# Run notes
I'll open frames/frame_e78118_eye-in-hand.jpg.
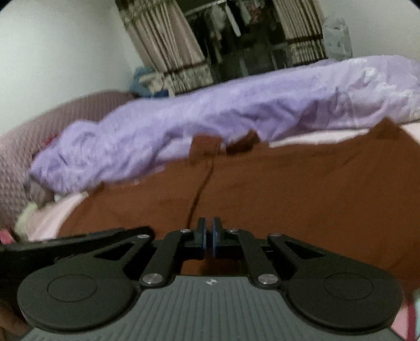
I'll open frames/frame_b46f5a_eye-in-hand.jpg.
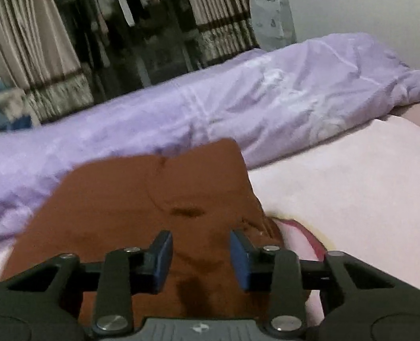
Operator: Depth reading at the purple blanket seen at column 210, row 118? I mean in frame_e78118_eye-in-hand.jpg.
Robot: 49.2 cm
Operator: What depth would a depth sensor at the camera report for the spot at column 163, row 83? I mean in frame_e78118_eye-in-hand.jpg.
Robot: 219.3 cm
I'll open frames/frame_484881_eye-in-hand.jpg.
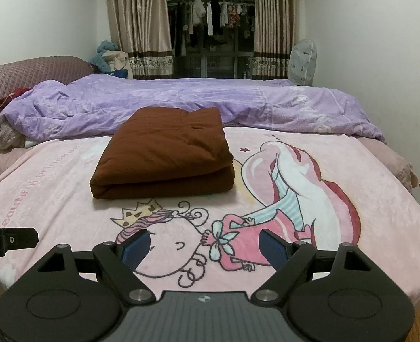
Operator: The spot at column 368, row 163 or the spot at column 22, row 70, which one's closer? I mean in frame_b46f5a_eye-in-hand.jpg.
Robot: the spot at column 368, row 163
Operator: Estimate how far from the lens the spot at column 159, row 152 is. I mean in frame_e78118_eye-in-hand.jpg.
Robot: 50.3 cm
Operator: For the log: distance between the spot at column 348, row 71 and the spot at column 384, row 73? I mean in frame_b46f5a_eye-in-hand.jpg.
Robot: 9.0 cm
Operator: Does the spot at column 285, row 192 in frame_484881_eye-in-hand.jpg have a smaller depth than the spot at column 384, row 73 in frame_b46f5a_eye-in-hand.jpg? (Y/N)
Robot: Y
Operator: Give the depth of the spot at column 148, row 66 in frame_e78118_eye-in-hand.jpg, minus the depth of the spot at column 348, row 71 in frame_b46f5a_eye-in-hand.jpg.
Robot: 175.3 cm
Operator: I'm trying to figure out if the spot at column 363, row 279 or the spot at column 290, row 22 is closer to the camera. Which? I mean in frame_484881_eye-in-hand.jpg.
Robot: the spot at column 363, row 279
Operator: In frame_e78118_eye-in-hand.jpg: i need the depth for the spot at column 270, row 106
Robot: 42.3 cm
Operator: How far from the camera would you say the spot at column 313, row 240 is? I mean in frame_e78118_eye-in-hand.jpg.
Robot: 16.0 cm
